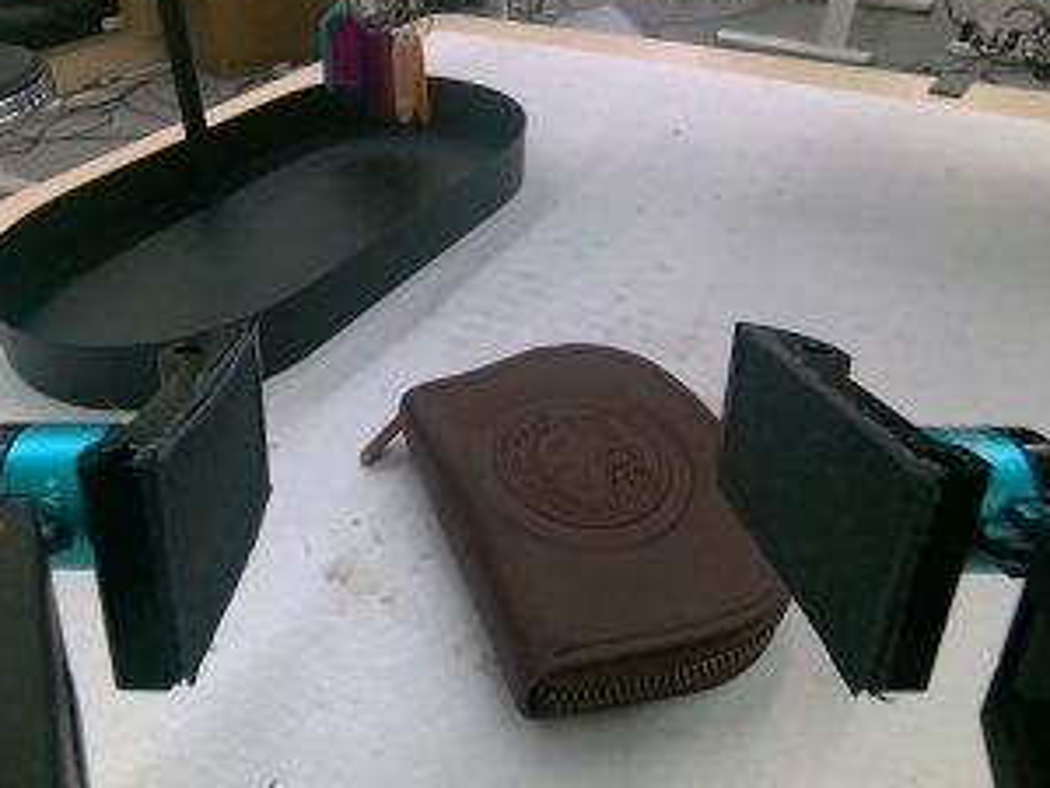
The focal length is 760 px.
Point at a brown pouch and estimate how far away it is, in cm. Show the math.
Location: (565, 439)
Opposite edges: (494, 367), (695, 687)
Apparent size = √((695 - 494)² + (687 - 367)²) = 378 px
True size ≈ 10.7 cm
Distance = focal length × true size / apparent size = 760 × 10.7 / 378 = 21.5 cm
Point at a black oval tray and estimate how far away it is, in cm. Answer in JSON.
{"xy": [271, 222], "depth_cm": 38.7}
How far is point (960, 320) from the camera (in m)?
0.298
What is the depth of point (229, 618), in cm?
20.9
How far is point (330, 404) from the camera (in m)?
0.277
